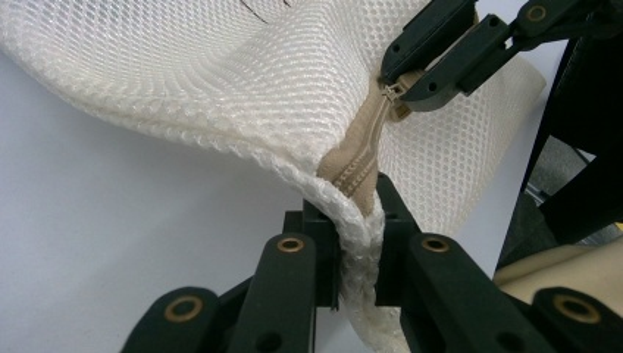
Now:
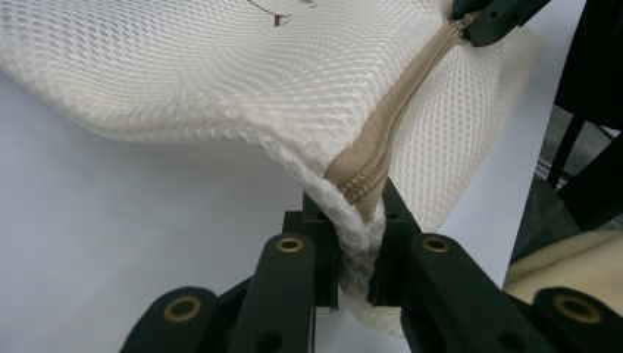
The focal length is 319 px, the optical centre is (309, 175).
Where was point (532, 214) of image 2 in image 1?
[515, 225]
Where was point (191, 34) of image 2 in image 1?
[195, 19]
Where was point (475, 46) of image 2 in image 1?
moved
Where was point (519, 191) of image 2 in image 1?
[506, 200]
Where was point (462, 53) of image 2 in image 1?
hidden
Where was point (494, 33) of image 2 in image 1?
moved
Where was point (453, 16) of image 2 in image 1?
moved
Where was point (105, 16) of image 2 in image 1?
out of view
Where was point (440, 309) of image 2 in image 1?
on the gripper
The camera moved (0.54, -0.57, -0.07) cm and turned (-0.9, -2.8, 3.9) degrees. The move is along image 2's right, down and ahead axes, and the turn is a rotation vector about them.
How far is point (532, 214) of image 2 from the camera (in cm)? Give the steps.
Same point in image 1: (515, 225)
Lens distortion: small
Corrected for the turn = (515, 225) rotated by (0.9, 2.8, -3.9) degrees = (540, 206)
Parallax in x = 540 - 532 = 8 px, too small to triangulate
Depth by eye ≈ 24.9 cm
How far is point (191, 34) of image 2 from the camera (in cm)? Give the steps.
Same point in image 1: (195, 19)
Lens distortion: small
Corrected for the turn = (195, 19) rotated by (0.9, 2.8, -3.9) degrees = (201, 23)
Parallax in y = 23 - 34 = -11 px
Pixels from centre = 23 - 175 = -152 px
Depth = (focal length * move down - pixels from centre * move ahead) / parallax = (319 * (-0.57) - (-152) * (-0.07)) / (-11) = (-181.83 - 10.64) / (-11) = -192.47 / (-11) = 17.5 cm
